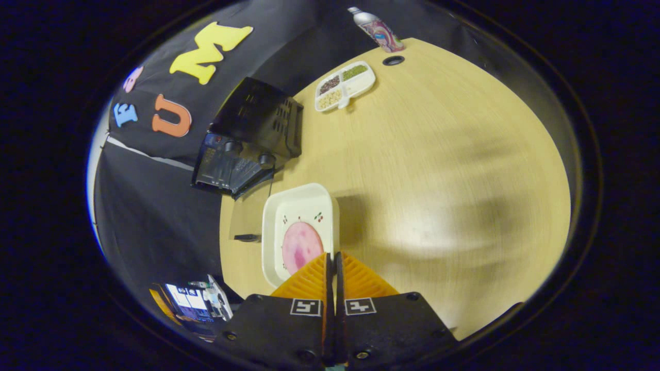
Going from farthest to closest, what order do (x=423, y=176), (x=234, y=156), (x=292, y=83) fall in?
(x=292, y=83) → (x=234, y=156) → (x=423, y=176)

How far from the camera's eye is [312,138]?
322 mm

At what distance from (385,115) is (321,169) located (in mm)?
145

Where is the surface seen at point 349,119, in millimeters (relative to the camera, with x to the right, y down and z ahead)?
(32, -135, 262)

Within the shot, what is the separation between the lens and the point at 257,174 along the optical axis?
366mm

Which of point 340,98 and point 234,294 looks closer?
point 340,98

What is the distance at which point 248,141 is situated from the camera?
25.1 cm

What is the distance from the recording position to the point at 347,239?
20.7 cm

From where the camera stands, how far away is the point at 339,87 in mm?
290

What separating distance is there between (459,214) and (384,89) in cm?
24.5

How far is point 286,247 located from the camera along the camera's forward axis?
0.658 feet

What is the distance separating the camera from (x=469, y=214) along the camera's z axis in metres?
0.117

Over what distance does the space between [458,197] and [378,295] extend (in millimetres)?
128

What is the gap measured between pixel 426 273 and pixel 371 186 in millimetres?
135

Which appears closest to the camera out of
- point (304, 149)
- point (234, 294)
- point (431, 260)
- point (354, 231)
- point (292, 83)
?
point (431, 260)

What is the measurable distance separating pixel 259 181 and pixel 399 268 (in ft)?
1.160

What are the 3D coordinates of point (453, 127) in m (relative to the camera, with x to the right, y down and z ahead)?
(0.144, -0.082, 0.143)

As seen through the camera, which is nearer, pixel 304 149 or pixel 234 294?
pixel 304 149

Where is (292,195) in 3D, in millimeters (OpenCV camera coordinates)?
(-49, 9, 208)

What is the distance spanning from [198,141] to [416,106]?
0.951 meters

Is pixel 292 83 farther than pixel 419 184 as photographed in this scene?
Yes

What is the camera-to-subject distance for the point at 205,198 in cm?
90.5

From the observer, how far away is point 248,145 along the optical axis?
25.3 cm
